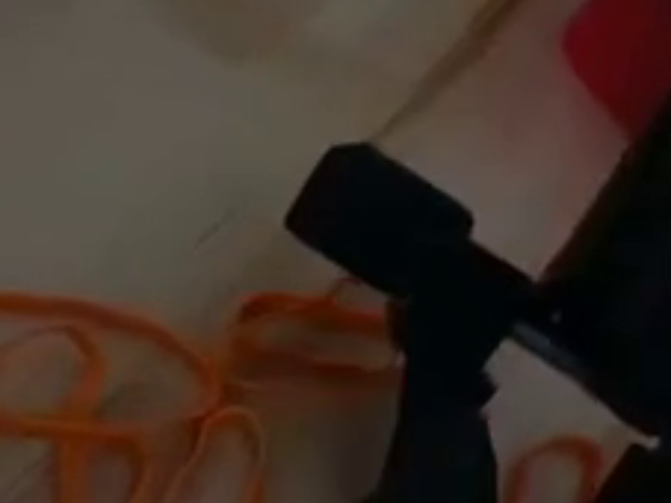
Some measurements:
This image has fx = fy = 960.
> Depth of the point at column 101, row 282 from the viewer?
0.271 m
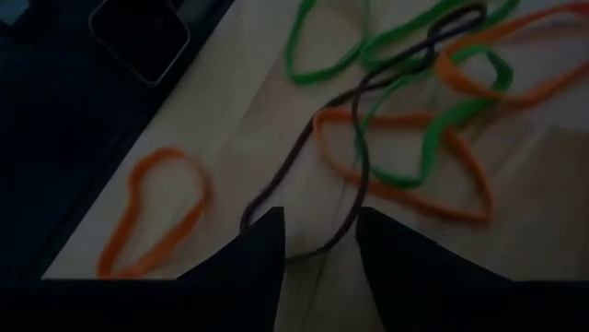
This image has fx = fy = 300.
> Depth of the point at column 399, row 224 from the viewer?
0.089 m
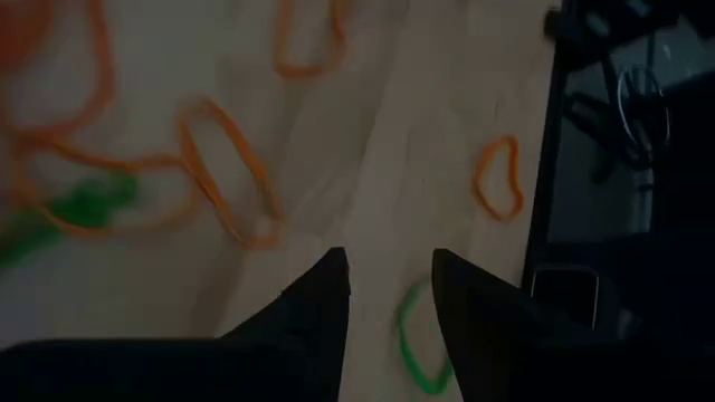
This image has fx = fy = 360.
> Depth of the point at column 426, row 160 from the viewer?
0.238 m
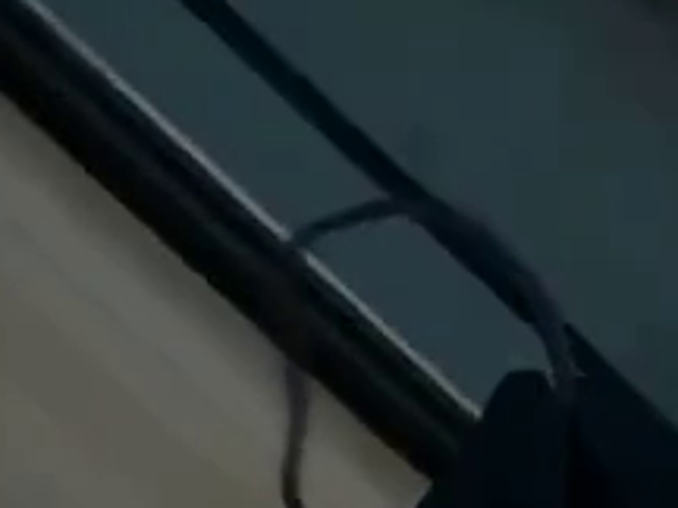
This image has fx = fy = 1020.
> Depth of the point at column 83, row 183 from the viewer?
0.345 m
